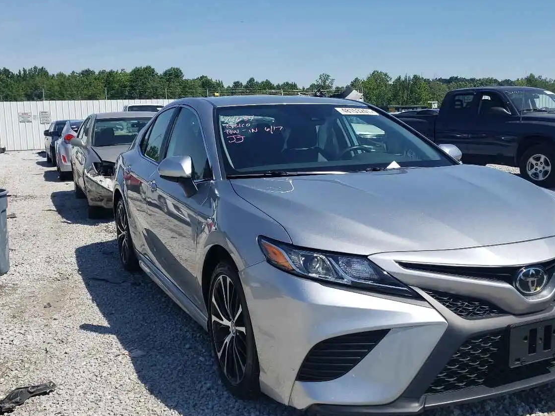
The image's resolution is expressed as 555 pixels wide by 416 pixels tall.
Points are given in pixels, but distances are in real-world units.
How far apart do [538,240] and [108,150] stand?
25.7 feet

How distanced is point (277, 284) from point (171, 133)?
2507 mm

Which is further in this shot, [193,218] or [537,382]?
[193,218]

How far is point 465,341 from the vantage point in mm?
2518

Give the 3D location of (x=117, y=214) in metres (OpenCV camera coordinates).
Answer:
(-1.65, 0.07, 6.43)

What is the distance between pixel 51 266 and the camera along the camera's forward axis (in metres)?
6.66

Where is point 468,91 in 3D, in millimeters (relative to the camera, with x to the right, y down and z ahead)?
(3960, -2427, 12517)

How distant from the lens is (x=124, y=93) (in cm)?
4077

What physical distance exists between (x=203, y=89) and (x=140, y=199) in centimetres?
4099

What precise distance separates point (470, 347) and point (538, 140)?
9759 mm

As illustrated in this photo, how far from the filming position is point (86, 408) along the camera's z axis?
341cm

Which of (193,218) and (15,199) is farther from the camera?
(15,199)

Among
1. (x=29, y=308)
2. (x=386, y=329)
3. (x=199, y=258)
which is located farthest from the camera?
(x=29, y=308)

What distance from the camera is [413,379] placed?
2.54 metres

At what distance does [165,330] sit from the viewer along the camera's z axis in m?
4.54

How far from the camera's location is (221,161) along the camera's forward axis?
3781mm

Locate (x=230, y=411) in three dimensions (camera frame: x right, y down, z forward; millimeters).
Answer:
(-247, 1082, 3267)

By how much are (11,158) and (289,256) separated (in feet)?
85.7

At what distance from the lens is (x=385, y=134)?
4396 mm

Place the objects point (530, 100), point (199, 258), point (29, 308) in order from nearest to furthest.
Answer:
point (199, 258)
point (29, 308)
point (530, 100)

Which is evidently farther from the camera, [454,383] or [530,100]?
[530,100]

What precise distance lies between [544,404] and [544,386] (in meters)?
0.10

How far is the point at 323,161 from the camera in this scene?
391cm
